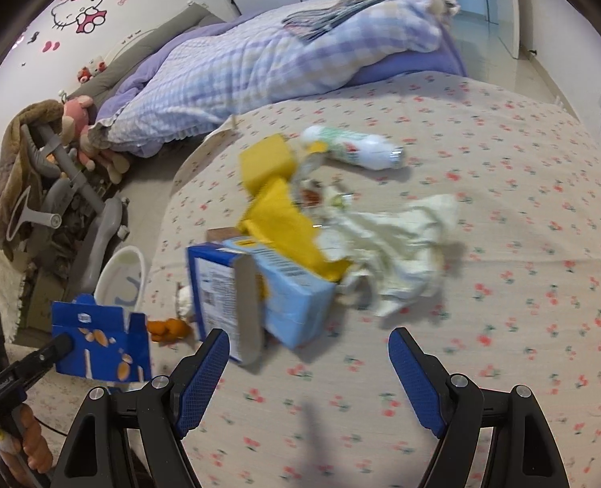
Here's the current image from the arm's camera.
* **the bed seen at (509, 265) depth value:** 16 cm.
* **the flattened box seen at (104, 345) z-depth:** 16 cm.
* **the carton seen at (268, 289) distance from viewpoint:** 17 cm.
* **the surface at (183, 225) observed depth:** 33 cm.
* **camera-to-surface at (244, 200) distance:** 30 cm.
* **camera proximity the sponge seen at (268, 161) vs the peel seen at (168, 329):** The peel.
* **more remote of the crumpled cloth seen at (405, 241) and the bottle seen at (356, 147):** The bottle.
